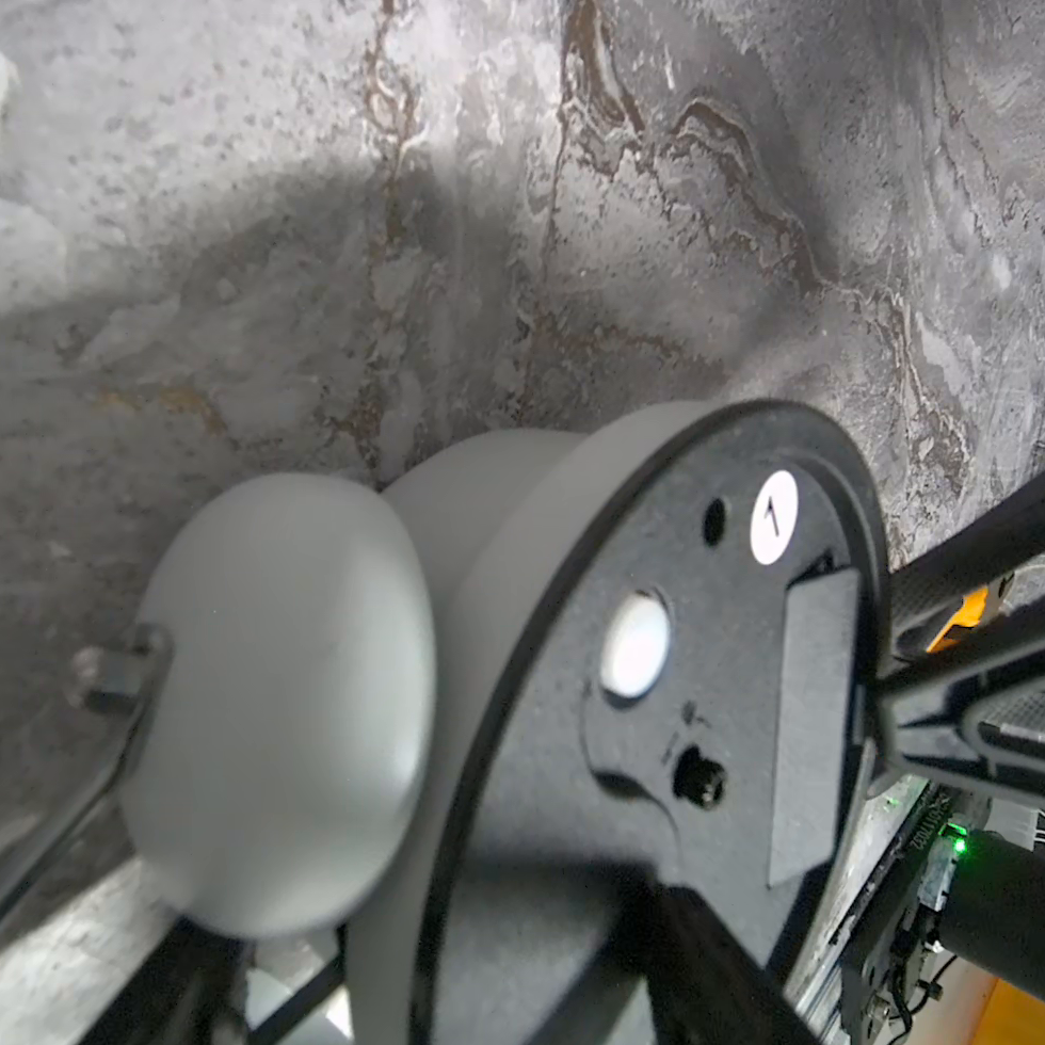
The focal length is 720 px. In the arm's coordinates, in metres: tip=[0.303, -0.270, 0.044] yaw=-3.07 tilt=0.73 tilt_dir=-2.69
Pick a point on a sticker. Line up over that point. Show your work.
Sticker: pixel (775, 509)
Spot straight below the gripper: (451, 936)
Offset right in the picture ≈ 0.044 m
Offset up in the picture ≈ 0.051 m
Picture right, in the arm's axes = (cos(yaw), sin(yaw)) = (cos(-3.07), sin(-3.07)) = (-0.997, -0.072)
Picture up, in the arm's axes = (-sin(yaw), cos(yaw)) = (0.072, -0.997)
Move = offset right × picture right + offset up × picture up = 0.044 × (-0.997, -0.072) + 0.051 × (0.072, -0.997) = (-0.040, -0.054) m
Target = tip + move = (0.303, -0.270) + (-0.040, -0.054) = (0.263, -0.324) m
Distance to move = √((-0.040)² + (-0.054)²) = 0.067 m
Already lined up (within 0.02 m)? 0.067 ≥ 0.02, so no
